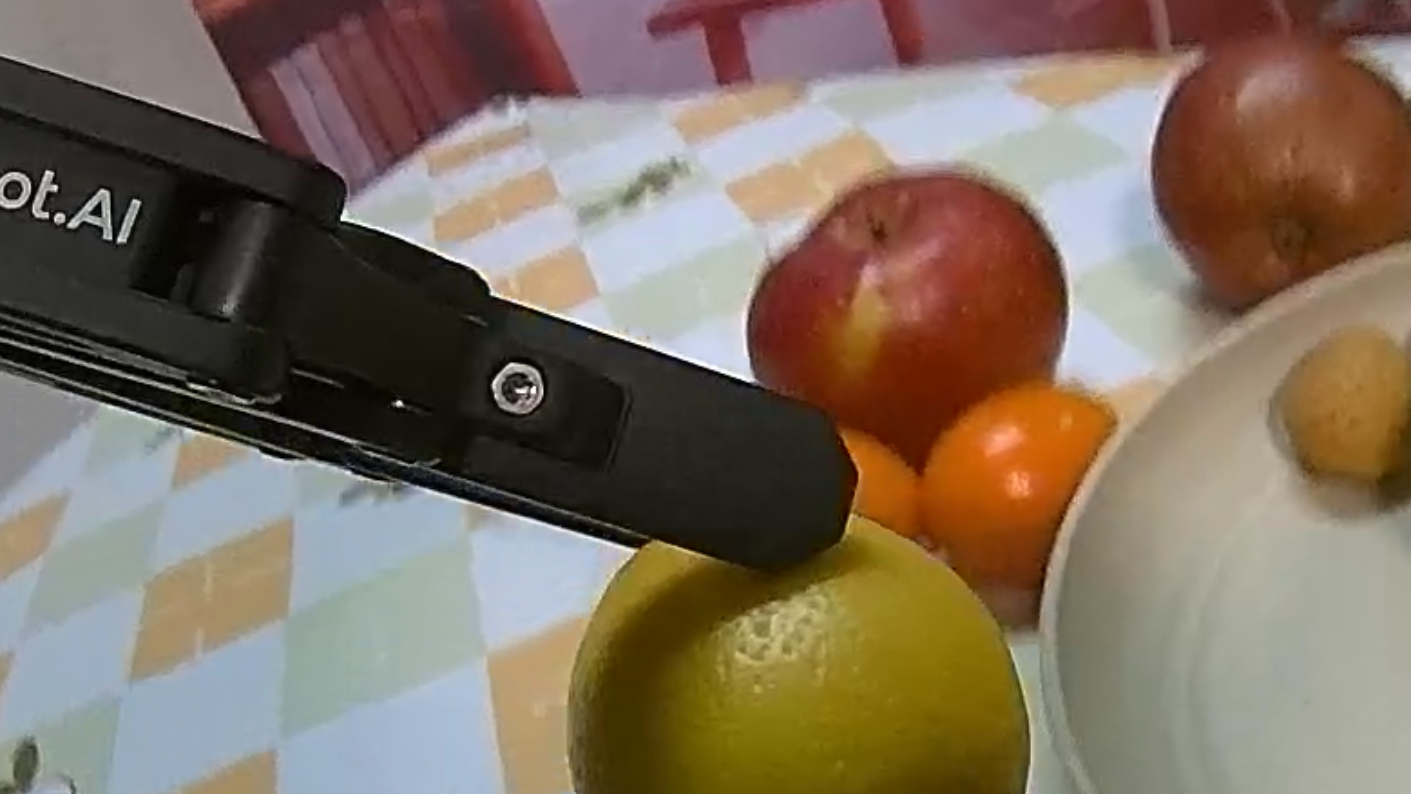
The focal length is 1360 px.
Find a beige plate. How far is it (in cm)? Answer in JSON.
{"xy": [1294, 698], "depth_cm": 20.6}
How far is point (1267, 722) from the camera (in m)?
0.204
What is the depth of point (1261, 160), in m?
0.268
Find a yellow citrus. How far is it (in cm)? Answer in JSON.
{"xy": [799, 756], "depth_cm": 12.8}
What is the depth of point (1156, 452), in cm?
23.9
